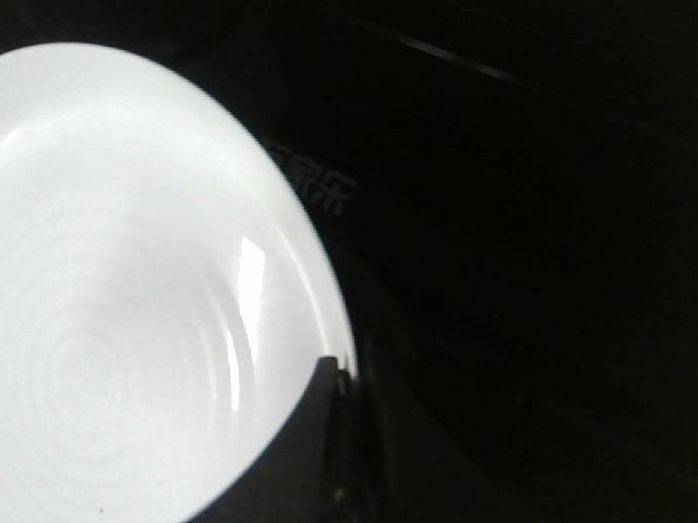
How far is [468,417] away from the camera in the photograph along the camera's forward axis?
17.5 cm

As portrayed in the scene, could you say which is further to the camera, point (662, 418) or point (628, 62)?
point (628, 62)

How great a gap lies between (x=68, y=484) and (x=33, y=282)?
5.5cm

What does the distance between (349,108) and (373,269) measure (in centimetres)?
6.5

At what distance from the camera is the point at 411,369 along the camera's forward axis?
18.2cm

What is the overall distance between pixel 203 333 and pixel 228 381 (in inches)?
0.54

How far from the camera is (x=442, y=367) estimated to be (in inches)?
7.11

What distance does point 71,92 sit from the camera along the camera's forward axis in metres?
0.14

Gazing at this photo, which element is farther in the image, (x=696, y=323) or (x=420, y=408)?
(x=696, y=323)

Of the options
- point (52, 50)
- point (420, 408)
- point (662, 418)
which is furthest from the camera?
point (662, 418)

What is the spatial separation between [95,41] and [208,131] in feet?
0.48

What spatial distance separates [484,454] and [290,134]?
0.443 feet

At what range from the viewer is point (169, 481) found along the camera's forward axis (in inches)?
5.34

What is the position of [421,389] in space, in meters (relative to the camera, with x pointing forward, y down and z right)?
(0.180, 0.047, 0.025)

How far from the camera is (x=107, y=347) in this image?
5.62 inches

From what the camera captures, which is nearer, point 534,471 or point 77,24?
point 534,471

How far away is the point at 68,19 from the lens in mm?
252

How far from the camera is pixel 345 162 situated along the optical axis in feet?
0.67

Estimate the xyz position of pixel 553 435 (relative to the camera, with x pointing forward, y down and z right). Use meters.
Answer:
(0.169, 0.058, 0.065)

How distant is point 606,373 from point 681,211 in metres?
0.06

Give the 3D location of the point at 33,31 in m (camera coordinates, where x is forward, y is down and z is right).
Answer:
(0.255, -0.103, -0.147)

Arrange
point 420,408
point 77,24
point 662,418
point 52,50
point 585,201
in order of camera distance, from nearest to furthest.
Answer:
1. point 420,408
2. point 52,50
3. point 662,418
4. point 585,201
5. point 77,24

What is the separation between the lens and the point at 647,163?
7.25 inches
